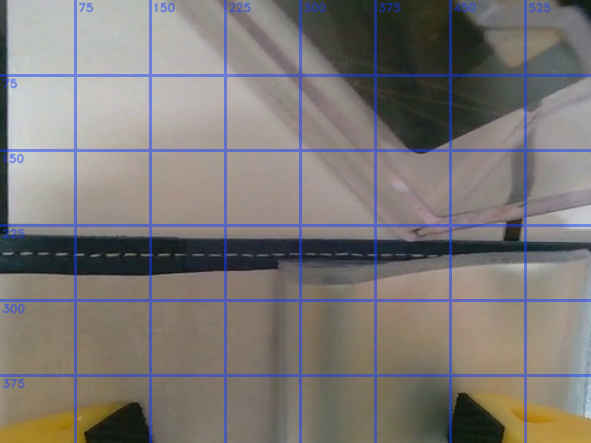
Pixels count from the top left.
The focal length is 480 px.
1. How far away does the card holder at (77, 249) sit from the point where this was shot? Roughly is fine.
8 centimetres
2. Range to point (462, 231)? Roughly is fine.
10 centimetres
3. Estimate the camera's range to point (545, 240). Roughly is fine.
10 centimetres
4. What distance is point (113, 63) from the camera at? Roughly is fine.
8 centimetres
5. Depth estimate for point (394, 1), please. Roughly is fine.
8 centimetres
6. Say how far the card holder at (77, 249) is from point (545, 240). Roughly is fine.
9 centimetres
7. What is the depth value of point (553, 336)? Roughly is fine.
10 centimetres
